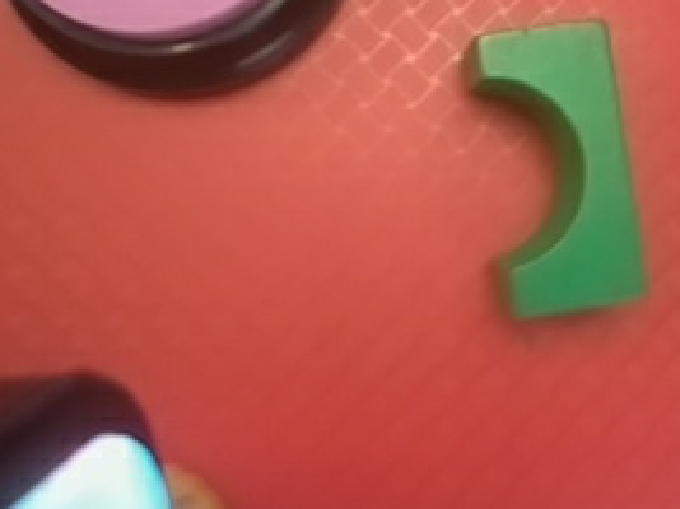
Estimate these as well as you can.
(1) Looking at this photo, what's the depth of the spot at pixel (487,146)?
Solution: 21 centimetres
(2) Say which is nearer to the lens: the spot at pixel (156,16) or the spot at pixel (502,212).
Solution: the spot at pixel (156,16)
(3) I want to know how far the spot at pixel (665,416) is from the camera.
Solution: 21 centimetres
(4) I'm wondering how far the spot at pixel (548,403) is from the spot at pixel (156,16).
Solution: 13 centimetres
(5) Any idea how far the spot at pixel (502,212) is from the spot at pixel (665,416)?
Solution: 7 centimetres
(6) the depth at the spot at pixel (548,403)?
Solution: 21 centimetres
(7) how about the spot at pixel (291,146), is it farther than 30 centimetres from the camera
Solution: no
(8) Would the spot at pixel (520,395) be more than 30 centimetres from the camera in this shot?
Solution: no
